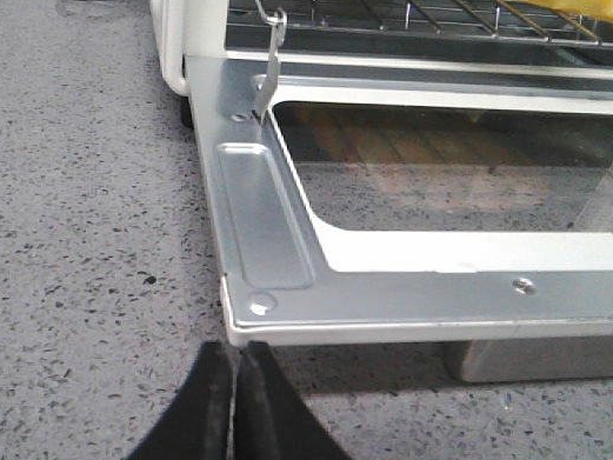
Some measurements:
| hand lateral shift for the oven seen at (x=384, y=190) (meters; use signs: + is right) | 0.068 |
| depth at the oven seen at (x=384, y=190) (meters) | 0.260 |
